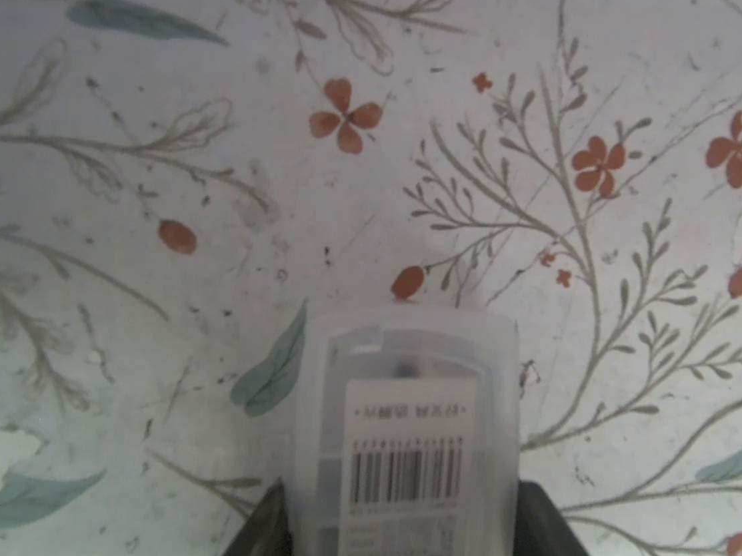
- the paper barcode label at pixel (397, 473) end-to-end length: 2 cm.
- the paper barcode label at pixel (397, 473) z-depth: 8 cm.
